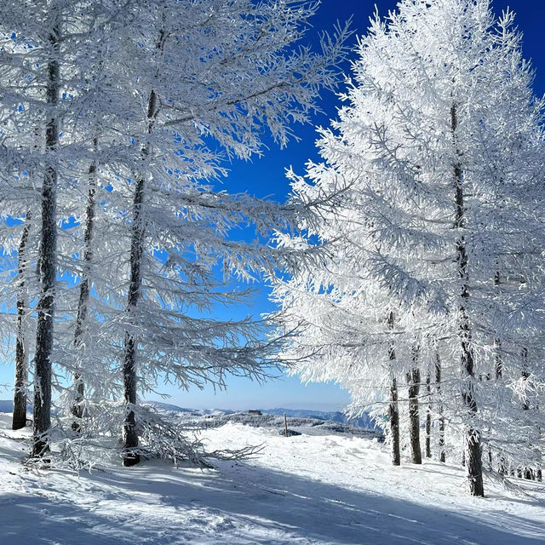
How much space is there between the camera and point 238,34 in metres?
7.99

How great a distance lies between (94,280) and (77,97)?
3.69 meters

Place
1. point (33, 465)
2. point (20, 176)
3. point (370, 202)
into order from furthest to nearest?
point (370, 202) > point (20, 176) > point (33, 465)

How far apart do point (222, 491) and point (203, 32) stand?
7.20 metres

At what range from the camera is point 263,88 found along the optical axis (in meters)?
7.98

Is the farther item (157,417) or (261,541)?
(157,417)

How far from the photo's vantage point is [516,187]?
29.4ft

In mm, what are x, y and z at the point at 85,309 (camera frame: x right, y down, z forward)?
(-3924, 778, 9594)

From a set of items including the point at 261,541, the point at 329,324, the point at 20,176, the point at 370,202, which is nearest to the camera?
the point at 261,541

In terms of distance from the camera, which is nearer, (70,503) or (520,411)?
(70,503)

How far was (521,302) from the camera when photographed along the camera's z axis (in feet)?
27.6

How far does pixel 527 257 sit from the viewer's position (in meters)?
9.51

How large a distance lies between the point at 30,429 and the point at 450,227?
11.4 m

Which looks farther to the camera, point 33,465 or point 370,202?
point 370,202

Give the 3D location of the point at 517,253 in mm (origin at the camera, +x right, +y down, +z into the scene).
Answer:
(5052, -395, 9430)

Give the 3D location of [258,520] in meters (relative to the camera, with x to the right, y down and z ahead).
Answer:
(-0.16, 2.85, 5.25)

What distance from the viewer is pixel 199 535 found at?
4.53 metres

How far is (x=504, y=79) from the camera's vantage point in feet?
32.8

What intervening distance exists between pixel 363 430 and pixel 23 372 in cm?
2241

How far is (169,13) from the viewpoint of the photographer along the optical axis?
7391mm

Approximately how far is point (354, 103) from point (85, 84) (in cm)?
777

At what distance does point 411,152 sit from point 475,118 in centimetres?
138

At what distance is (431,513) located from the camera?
721 cm
